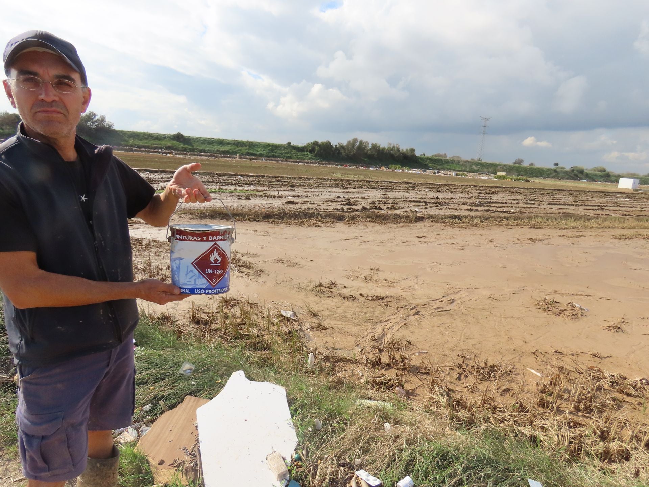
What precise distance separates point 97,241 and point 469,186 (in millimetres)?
31847

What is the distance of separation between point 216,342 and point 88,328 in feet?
8.25

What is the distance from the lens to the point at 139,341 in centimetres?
385

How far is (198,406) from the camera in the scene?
281 cm

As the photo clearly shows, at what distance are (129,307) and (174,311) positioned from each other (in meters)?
3.50

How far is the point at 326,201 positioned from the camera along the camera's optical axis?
52.9 feet

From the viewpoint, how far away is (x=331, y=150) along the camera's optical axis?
7006 centimetres

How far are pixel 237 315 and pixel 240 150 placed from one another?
198ft

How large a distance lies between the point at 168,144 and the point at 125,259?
63149 mm

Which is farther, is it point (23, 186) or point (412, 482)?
point (412, 482)

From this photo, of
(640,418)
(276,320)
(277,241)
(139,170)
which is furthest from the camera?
(139,170)

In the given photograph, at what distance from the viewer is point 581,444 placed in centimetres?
313

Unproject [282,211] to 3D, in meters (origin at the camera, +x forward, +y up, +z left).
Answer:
(12.59, 1.05, 1.36)

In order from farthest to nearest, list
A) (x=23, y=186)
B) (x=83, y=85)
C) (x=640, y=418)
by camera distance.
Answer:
(x=640, y=418) → (x=83, y=85) → (x=23, y=186)

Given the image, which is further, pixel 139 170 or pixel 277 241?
pixel 139 170

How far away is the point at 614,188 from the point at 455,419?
56.4 metres

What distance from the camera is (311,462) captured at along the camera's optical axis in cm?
239

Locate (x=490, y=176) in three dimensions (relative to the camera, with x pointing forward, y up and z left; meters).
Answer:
(65.62, 11.32, -28.03)

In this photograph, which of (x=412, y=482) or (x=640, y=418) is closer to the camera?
(x=412, y=482)

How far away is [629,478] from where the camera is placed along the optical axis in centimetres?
261

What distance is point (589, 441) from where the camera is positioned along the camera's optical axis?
311 cm

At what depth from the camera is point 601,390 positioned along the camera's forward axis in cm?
409

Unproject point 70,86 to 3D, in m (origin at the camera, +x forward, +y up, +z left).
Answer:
(1.64, 0.66, 1.07)
